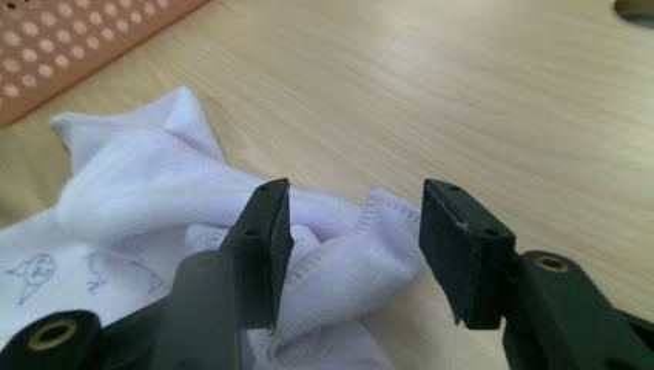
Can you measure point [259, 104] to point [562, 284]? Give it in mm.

221

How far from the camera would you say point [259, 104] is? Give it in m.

0.246

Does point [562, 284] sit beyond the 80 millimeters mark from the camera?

no

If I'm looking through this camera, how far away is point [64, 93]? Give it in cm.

30.3

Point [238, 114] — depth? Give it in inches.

9.6

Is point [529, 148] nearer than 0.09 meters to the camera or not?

no

